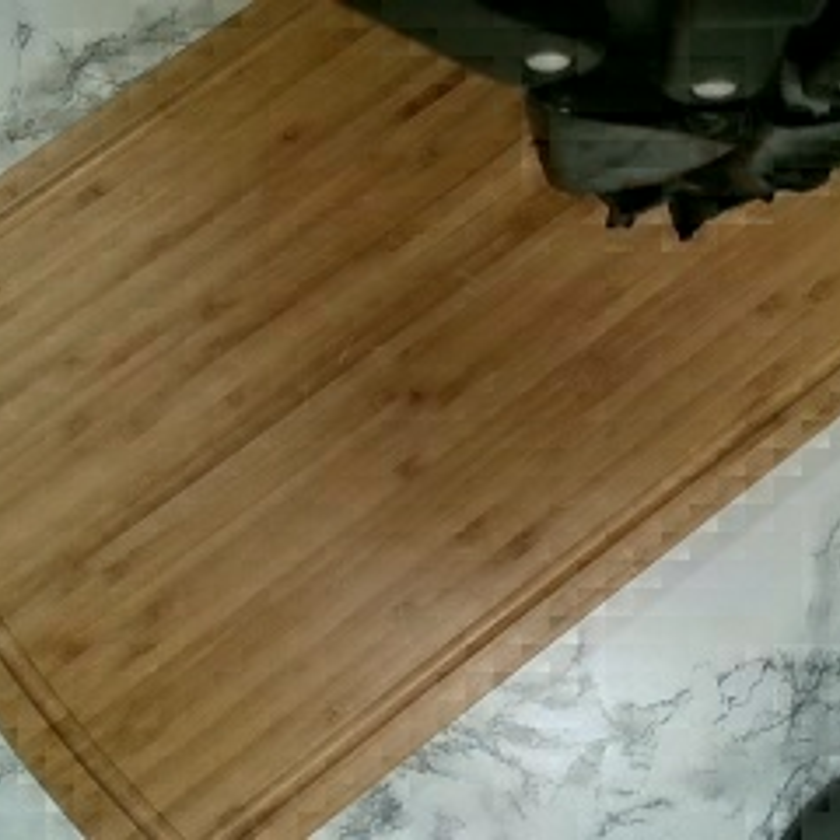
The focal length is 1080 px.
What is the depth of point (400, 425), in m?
0.43
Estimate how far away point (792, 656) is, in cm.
41.9
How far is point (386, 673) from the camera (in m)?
0.41
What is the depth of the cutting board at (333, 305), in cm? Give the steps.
Real size ≈ 29.4 cm
Opposite edges: (152, 72), (577, 619)
Size in pixels = √((577 - 152)² + (619 - 72)²) = 693 px
Depth = focal length · real size / size in pixels = 1080 · 29.4 / 693 = 45.8 cm
